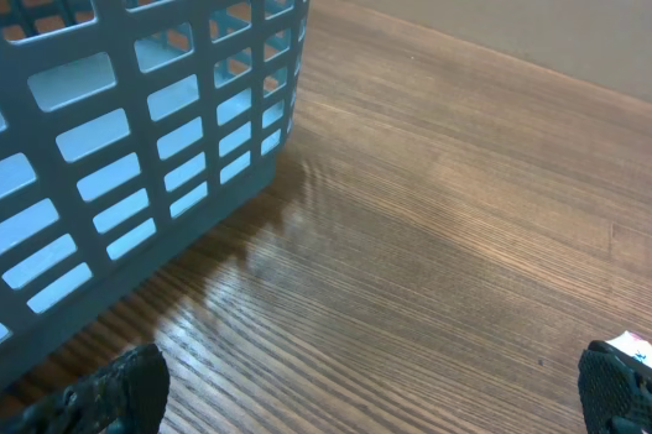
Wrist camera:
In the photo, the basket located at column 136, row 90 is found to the left of the gripper.
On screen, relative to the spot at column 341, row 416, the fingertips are higher.
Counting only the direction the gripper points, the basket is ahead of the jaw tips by 88 millimetres.
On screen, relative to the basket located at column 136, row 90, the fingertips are lower.
